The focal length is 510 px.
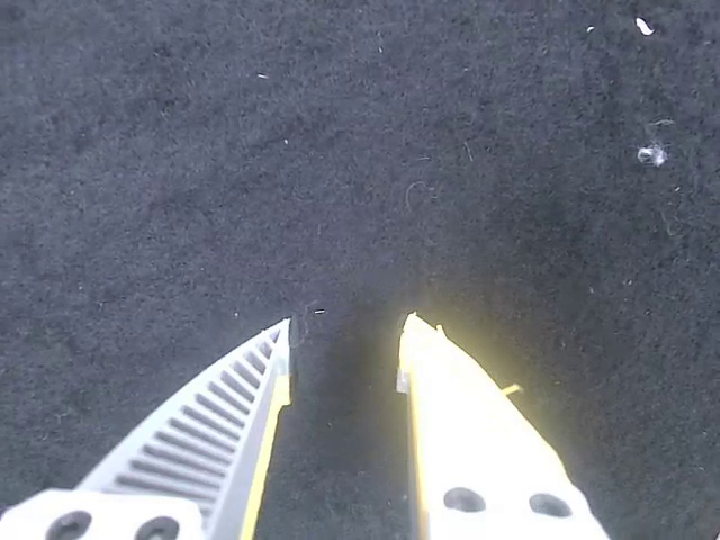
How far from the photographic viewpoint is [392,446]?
174mm

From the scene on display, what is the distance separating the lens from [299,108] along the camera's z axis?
0.144 metres

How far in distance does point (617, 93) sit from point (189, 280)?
139mm

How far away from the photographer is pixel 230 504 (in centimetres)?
7.8

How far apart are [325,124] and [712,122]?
12.0 cm

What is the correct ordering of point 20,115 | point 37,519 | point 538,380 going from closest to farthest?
point 37,519 < point 20,115 < point 538,380

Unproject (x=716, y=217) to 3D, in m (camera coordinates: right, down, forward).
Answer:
(0.120, -0.015, 0.167)

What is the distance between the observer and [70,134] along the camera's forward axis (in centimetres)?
14.2

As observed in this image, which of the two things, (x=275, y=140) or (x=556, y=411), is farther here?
(x=556, y=411)

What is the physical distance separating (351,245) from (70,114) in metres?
0.086

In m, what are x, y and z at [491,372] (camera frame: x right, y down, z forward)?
(0.048, 0.037, 0.172)

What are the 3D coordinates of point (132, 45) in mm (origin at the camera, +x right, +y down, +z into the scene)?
(-57, -58, 137)

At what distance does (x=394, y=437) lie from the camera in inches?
6.83

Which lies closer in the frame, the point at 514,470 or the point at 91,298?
the point at 514,470

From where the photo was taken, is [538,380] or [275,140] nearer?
[275,140]

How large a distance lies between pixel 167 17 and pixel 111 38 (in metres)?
0.016

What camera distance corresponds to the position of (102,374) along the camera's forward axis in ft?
0.522

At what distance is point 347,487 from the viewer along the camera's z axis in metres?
0.177

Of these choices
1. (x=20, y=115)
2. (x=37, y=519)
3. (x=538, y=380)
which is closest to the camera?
(x=37, y=519)

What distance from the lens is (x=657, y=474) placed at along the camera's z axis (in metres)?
0.190

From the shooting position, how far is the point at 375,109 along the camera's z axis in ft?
0.478

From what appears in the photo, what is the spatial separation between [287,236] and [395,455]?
0.084m

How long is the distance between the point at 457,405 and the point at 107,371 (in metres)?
0.113
